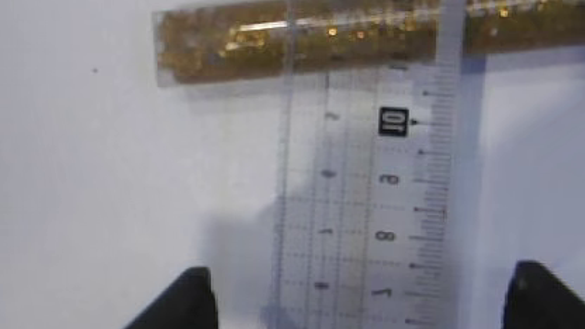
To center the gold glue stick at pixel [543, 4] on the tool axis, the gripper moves three centimetres to the right and five centimetres up.
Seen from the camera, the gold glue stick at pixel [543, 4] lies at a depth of twelve centimetres.
